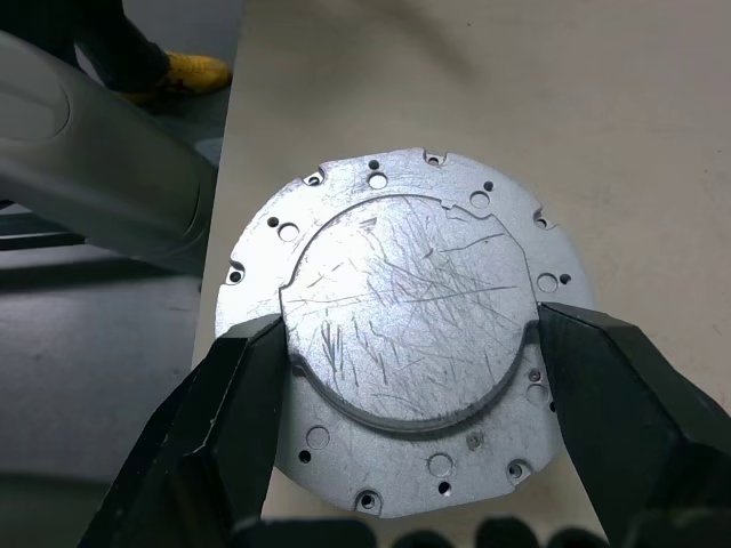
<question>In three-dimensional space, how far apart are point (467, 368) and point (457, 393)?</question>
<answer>around 6 millimetres</answer>
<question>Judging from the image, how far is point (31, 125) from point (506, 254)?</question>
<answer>around 259 millimetres</answer>
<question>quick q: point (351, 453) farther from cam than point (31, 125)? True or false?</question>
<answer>false</answer>
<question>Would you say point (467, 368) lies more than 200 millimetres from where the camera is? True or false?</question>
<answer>false</answer>
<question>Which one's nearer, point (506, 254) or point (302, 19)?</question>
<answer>point (506, 254)</answer>
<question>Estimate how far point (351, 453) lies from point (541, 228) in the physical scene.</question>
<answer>around 66 millimetres</answer>
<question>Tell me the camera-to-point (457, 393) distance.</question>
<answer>around 91 millimetres</answer>
